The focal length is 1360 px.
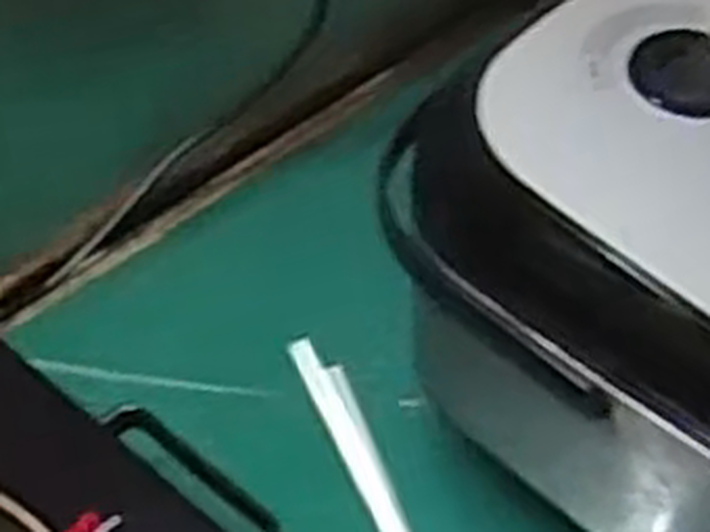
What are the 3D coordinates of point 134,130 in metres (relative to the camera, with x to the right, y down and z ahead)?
(-0.158, -0.098, 0.982)

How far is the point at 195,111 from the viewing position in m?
1.00

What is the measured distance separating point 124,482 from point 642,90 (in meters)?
0.35

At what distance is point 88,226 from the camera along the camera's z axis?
3.155ft

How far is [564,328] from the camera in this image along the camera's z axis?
64.4cm

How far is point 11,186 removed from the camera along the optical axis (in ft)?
3.17

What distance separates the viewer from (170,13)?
0.95 metres

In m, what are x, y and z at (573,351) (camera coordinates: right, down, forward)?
(0.103, 0.040, 0.642)

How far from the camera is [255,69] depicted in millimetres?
1005

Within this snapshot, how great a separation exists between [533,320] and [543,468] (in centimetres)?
11.4

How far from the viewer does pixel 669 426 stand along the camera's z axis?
2.026ft

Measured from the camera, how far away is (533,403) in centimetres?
70.0

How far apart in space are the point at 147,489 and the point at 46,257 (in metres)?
0.27

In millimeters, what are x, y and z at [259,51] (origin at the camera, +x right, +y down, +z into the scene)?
(-70, -158, 998)

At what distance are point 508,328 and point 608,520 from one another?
122 mm

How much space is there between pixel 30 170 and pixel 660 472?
0.52m

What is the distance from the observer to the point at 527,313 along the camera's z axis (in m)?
0.66
